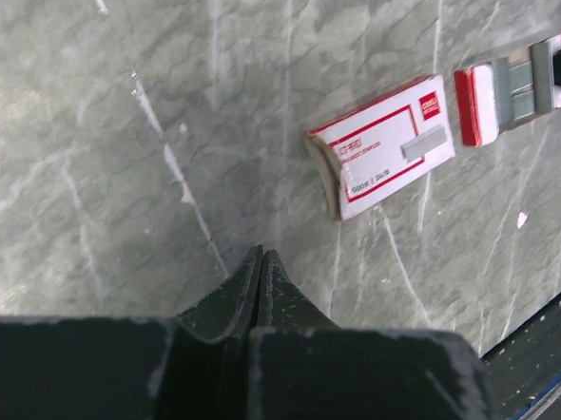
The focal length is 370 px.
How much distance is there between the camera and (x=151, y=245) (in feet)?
0.443

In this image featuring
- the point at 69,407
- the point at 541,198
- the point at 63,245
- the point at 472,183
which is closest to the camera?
the point at 69,407

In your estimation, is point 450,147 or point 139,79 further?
point 450,147

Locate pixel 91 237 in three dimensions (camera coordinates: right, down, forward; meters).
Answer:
(-0.064, 0.009, 0.126)

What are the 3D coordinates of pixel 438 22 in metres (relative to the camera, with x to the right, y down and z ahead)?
(0.073, -0.086, 0.170)

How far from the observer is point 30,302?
0.122 meters

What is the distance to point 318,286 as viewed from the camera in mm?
169

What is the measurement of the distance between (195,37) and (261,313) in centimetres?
9.7

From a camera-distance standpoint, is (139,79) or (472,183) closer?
(139,79)

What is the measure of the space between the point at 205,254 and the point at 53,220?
0.053 meters

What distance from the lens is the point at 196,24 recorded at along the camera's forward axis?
0.128 meters

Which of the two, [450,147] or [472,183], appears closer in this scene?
[450,147]

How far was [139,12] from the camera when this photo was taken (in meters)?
0.120

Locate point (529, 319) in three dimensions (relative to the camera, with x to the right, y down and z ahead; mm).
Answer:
(168, 74, 249)

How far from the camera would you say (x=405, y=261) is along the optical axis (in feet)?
0.618

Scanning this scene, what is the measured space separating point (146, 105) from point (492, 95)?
0.160m

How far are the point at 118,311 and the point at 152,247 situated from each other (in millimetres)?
26

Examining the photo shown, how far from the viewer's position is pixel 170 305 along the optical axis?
0.465 ft

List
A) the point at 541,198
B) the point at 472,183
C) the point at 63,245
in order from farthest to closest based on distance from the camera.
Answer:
the point at 541,198 → the point at 472,183 → the point at 63,245

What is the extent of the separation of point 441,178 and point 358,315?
0.081 meters

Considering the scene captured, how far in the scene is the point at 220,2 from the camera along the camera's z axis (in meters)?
0.130

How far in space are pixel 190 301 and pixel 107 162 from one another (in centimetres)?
6.0

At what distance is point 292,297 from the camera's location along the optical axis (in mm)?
94
